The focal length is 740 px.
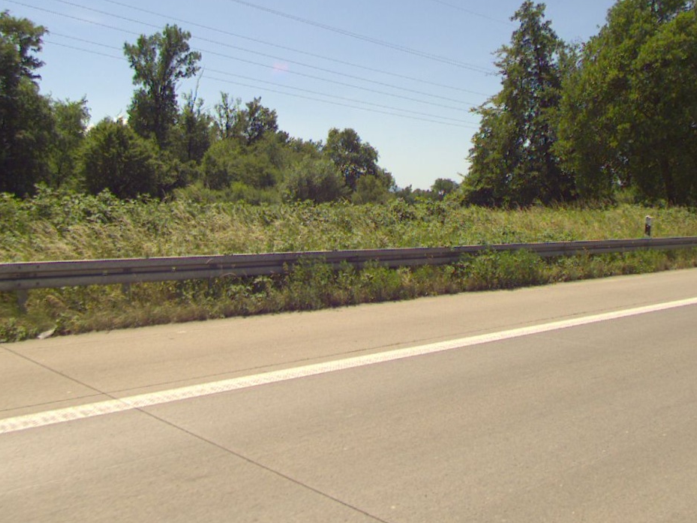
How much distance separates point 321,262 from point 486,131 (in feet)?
140

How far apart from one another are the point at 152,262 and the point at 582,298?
6.70 m

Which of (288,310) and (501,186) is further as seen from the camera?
(501,186)

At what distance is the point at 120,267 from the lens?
9431mm

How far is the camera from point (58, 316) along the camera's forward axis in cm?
847

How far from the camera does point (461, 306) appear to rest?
10.8 m

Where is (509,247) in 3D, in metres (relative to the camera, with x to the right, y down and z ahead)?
(3.06, -0.28, 14.49)

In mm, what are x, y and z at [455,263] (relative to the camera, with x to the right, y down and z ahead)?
(1911, 5, 13588)

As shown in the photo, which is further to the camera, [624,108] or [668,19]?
[624,108]

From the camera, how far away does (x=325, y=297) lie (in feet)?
36.6

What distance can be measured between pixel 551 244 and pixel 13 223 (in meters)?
10.8

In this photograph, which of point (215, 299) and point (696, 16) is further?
point (696, 16)

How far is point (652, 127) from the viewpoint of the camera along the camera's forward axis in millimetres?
36327

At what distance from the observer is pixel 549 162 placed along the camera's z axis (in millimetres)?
48149

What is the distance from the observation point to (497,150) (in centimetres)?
4920

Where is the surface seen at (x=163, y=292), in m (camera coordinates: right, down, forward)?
(-2.51, 0.40, 9.99)

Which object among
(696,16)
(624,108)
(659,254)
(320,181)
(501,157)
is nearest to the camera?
(659,254)

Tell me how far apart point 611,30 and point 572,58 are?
25.3ft

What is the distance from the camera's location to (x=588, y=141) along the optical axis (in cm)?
3745

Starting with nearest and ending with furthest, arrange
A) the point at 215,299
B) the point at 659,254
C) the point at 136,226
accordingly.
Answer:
the point at 215,299 < the point at 136,226 < the point at 659,254

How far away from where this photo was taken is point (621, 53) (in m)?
41.4

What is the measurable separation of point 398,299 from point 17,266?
5563 mm

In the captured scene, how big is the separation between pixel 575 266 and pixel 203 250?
8.58 metres
